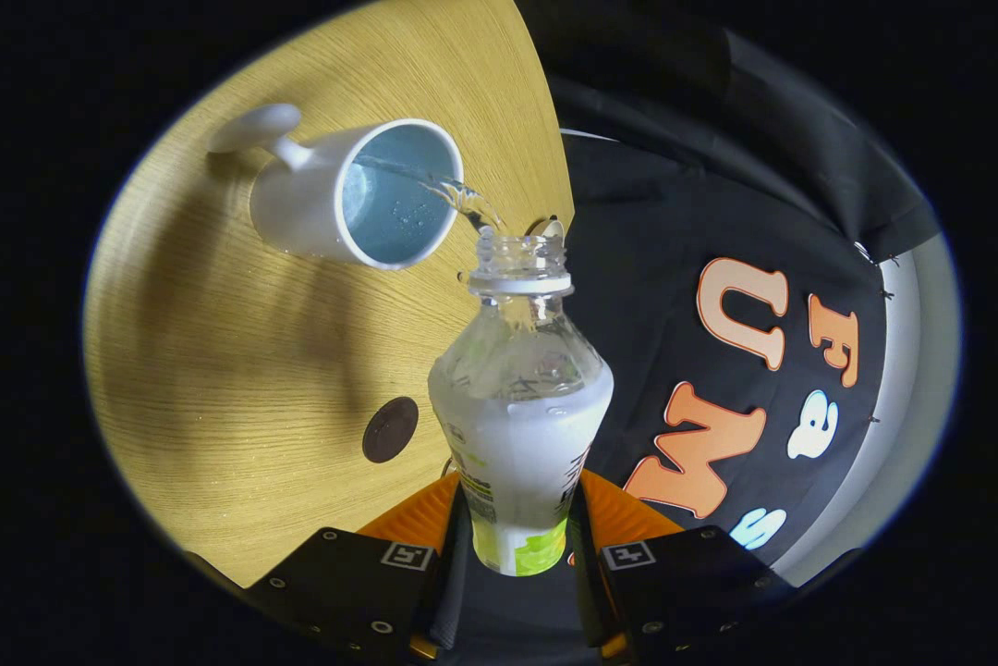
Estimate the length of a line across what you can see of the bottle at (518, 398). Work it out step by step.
Physical size ≈ 5.4 cm
Opposite edges: (440, 423), (610, 371)
Apparent size = √((610 − 440)² + (423 − 371)²) = 178 px
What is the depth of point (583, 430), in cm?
8.3
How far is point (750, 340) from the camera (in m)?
0.612
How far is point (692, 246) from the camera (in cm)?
70.2
